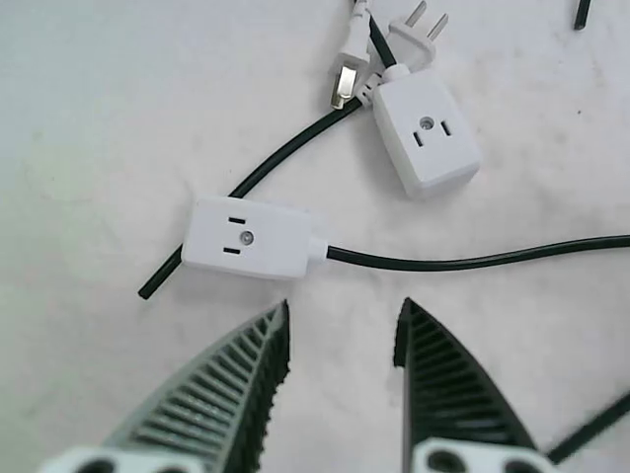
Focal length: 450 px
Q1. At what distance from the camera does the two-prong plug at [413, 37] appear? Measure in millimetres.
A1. Around 178 millimetres.

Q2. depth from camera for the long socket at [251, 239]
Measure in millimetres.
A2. The depth is 164 millimetres.

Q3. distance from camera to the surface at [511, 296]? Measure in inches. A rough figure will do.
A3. Roughly 7 inches.

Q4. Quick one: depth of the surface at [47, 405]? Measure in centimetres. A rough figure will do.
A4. 18 centimetres, roughly.

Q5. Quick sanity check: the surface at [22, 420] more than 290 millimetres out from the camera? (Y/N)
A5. N

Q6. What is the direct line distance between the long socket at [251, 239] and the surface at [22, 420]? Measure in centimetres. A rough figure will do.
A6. Somewhere around 12 centimetres.

